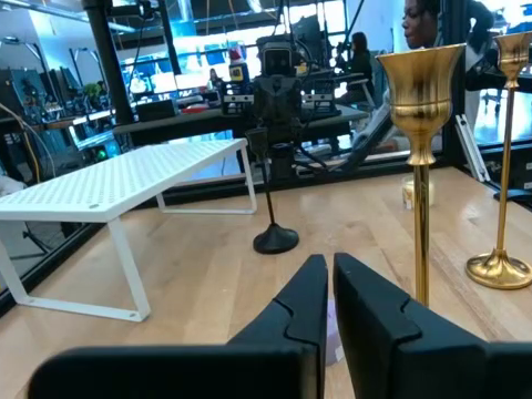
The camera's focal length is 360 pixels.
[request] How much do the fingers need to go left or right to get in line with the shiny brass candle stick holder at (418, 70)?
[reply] right by 1.4 inches
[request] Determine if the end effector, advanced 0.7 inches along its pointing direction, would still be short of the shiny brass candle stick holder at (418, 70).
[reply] yes
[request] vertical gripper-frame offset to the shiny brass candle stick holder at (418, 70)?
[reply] up by 2.2 inches
